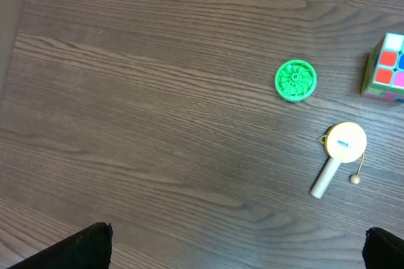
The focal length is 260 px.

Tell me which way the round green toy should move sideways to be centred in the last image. left
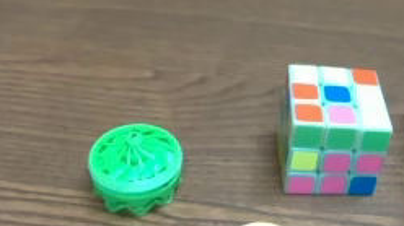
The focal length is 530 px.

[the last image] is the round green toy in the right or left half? left
